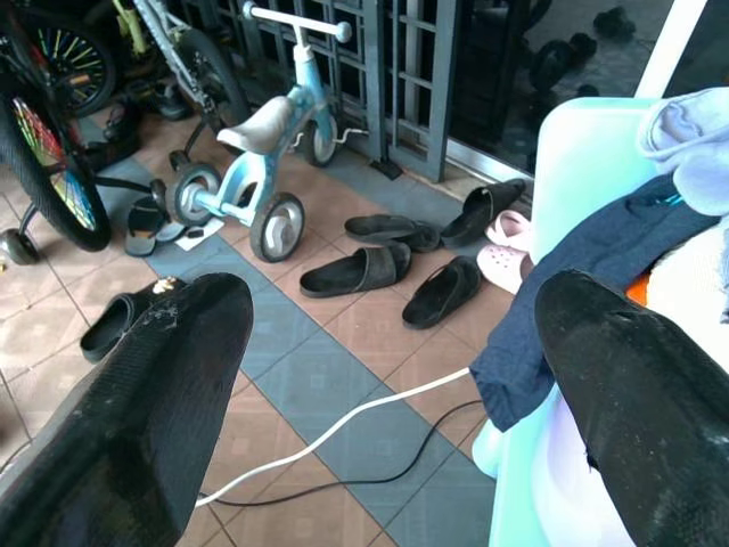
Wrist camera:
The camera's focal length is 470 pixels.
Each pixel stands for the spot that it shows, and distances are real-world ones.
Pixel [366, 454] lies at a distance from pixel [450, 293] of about 0.380 metres.
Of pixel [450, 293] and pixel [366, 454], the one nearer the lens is pixel [366, 454].
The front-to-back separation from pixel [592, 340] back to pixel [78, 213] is 1.111 metres.
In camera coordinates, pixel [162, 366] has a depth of 0.064 metres.
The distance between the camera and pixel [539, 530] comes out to 0.449 metres.
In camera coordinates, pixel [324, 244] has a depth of 1.190 metres.
